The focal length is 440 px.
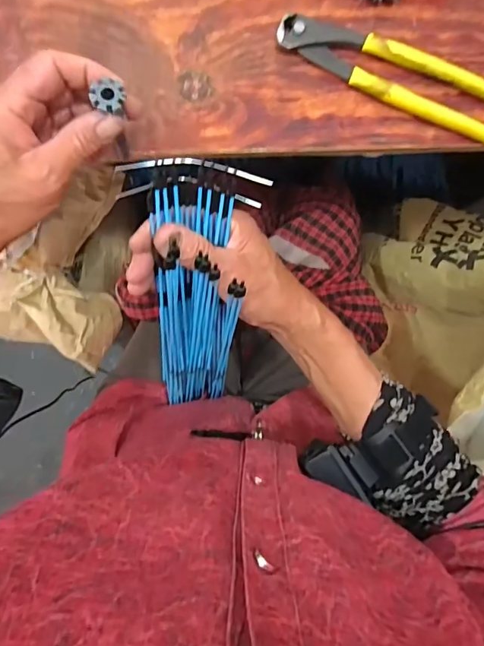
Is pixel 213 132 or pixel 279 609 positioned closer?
pixel 279 609

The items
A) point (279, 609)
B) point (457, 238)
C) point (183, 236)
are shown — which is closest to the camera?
point (279, 609)

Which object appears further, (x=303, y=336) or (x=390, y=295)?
(x=390, y=295)

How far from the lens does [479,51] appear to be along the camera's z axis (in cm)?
36.5

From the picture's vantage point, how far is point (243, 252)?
31.6 cm

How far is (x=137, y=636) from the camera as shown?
18.4cm

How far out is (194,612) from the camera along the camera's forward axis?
0.650ft

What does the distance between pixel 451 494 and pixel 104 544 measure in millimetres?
236

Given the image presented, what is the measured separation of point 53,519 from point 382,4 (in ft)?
1.492

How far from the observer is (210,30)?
366 mm

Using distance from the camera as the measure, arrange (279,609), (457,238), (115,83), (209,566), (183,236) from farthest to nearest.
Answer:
(457,238) > (183,236) > (115,83) > (209,566) > (279,609)

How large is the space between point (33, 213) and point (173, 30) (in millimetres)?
223

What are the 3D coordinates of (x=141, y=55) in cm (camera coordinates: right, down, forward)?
(-8.7, -23.2, 36.3)

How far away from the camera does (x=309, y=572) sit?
0.769 feet

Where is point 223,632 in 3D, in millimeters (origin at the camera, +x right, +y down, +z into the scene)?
(-8, 123, 190)

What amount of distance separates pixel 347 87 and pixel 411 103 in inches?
2.16

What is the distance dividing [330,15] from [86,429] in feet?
1.573

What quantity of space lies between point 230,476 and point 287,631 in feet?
0.387

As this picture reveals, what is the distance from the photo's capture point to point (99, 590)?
20.5 centimetres

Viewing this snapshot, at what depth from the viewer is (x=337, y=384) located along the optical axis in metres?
0.353

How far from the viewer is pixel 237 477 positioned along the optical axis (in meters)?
0.309

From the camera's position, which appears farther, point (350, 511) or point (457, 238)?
point (457, 238)

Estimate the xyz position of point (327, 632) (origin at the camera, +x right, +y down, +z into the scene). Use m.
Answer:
(0.036, 0.129, 0.200)
